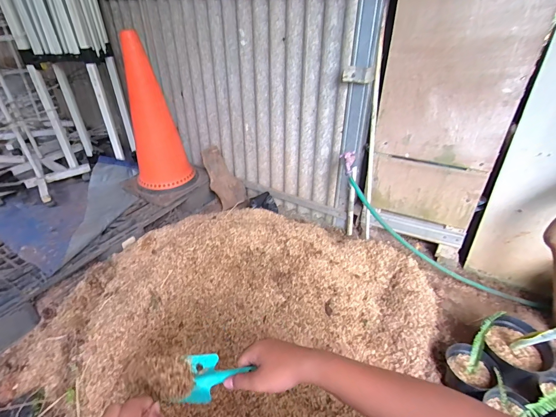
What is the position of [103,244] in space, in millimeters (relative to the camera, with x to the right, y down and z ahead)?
(-666, 138, 1158)

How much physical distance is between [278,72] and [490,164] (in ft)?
2.653

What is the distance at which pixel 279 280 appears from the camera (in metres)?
0.932

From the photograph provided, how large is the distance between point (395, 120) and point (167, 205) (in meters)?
1.008

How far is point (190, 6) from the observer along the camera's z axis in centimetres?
124.0

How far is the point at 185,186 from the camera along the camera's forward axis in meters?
1.490

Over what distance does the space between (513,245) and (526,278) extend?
13.0cm

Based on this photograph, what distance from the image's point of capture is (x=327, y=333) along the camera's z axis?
88.7 centimetres

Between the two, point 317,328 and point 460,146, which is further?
point 460,146

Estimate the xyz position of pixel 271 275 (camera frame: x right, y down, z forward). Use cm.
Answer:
(-2.0, 20.5, 92.8)

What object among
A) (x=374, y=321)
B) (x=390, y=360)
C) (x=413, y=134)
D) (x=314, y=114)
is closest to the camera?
(x=390, y=360)

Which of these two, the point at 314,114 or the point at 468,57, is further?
the point at 314,114

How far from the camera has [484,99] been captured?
2.966 ft

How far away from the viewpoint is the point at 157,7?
1329 mm

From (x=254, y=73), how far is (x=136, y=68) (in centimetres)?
46.4

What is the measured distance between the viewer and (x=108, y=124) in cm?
139.7

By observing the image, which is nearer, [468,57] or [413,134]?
[468,57]

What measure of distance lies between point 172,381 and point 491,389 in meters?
0.781

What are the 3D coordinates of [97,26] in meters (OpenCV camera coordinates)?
(-0.772, -0.774, 1.293)

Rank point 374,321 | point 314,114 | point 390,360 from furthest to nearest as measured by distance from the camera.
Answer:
point 314,114 → point 374,321 → point 390,360

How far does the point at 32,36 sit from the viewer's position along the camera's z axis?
1205 mm

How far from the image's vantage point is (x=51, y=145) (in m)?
1.868

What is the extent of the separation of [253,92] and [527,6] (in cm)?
89.9
